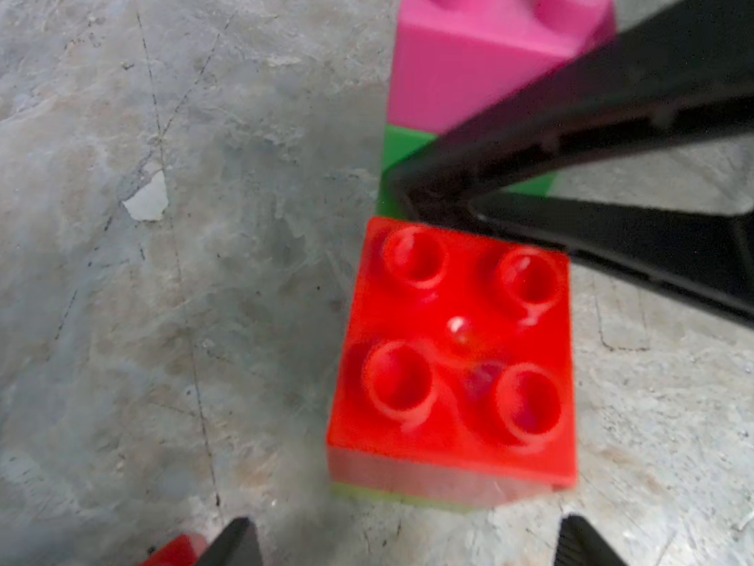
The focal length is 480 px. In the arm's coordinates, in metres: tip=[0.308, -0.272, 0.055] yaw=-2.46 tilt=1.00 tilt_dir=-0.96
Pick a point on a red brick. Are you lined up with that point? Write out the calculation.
Red brick: pixel (454, 352)
Where the gripper would land, going straight down: (391, 535)
Gap right in the image ≈ 0.005 m
Gap up in the image ≈ 0.024 m
Image right, in the arm's axes = (cos(yaw), sin(yaw)) = (cos(-2.46), sin(-2.46)) = (-0.777, -0.630)
Image up, in the arm's axes = (-sin(yaw), cos(yaw)) = (0.630, -0.777)
Move = gap right * image right + gap up * image up = 0.005 * (-0.777, -0.630) + 0.024 * (0.630, -0.777) = (0.011, -0.022) m
Target = tip + move = (0.308, -0.272) + (0.011, -0.022) = (0.319, -0.294) m
Distance to move = sqrt(0.011^2 + (-0.022)^2) = 0.025 m
Lined up (within 0.02 m)? 0.025 >= 0.02, so no
